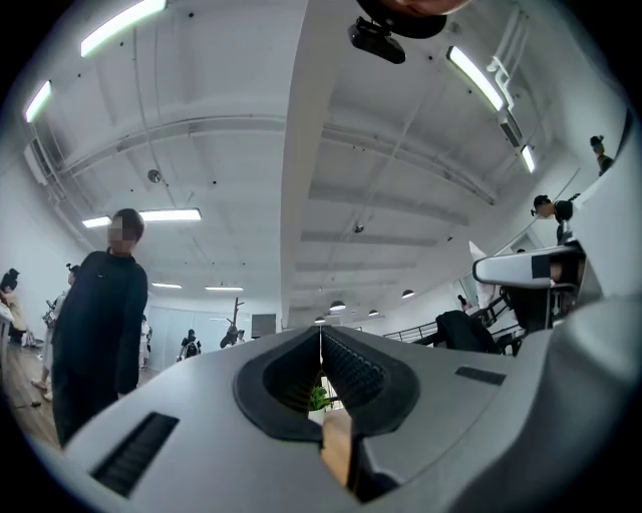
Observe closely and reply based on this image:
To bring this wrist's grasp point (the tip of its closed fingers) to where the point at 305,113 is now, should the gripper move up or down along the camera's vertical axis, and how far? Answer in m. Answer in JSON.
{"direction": "up", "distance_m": 0.817}

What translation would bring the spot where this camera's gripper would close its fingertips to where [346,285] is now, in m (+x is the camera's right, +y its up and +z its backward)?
(1.125, -1.304, -6.405)

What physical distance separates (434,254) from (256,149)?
7.173 meters

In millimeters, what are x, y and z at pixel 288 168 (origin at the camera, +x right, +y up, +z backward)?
(-214, 566, -909)

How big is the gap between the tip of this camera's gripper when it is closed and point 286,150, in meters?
1.002

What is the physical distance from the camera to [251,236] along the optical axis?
369.7 centimetres

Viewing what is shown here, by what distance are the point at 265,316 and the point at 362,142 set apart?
6.090m

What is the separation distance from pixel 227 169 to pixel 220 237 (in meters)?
2.012

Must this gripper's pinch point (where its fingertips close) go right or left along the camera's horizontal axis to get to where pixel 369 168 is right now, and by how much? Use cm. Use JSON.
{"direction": "right", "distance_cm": 89.7}

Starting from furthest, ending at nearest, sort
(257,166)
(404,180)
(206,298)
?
(206,298) → (404,180) → (257,166)

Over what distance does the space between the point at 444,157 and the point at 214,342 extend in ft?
26.941

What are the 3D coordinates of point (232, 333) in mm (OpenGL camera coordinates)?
(-938, -839, -1363)

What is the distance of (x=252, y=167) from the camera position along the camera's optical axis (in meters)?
2.222

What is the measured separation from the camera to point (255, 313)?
17.830ft

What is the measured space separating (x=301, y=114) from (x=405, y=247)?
17.620 feet

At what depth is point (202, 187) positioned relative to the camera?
229.1 cm

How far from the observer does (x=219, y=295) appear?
536.7 centimetres

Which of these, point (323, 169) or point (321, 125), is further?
point (323, 169)

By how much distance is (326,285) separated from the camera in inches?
244.89

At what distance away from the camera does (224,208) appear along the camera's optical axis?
2838 millimetres

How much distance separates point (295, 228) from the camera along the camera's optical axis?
4.744 ft

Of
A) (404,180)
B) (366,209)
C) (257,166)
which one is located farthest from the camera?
(366,209)

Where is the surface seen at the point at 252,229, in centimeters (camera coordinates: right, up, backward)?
(-168.2, 60.1, -350.4)

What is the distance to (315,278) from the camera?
5.660m

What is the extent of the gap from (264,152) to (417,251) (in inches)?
232.75

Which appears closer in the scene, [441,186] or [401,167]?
[401,167]

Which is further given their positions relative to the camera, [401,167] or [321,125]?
[401,167]
